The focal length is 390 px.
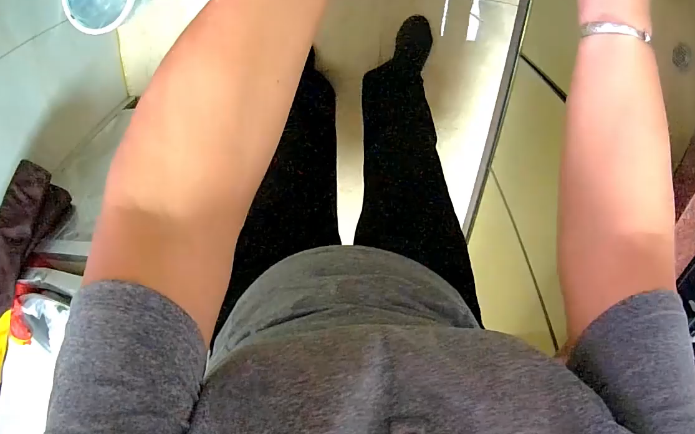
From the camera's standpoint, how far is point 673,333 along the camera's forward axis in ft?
0.50

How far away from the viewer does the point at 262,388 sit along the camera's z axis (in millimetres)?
170

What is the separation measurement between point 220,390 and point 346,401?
6.1 cm

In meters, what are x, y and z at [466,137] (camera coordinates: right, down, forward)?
(0.372, -0.255, 1.164)

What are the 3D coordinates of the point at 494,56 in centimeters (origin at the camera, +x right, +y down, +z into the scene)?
(40.4, -46.6, 97.5)

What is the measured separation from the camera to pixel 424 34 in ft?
2.99

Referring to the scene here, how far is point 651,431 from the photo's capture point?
0.13m

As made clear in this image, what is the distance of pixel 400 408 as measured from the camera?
0.18 meters

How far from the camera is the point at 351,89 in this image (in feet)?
3.10

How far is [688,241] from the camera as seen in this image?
324mm

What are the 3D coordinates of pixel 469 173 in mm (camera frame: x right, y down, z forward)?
(393, -144, 1207)

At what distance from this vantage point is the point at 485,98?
1064 millimetres

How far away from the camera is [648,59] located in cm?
19.8
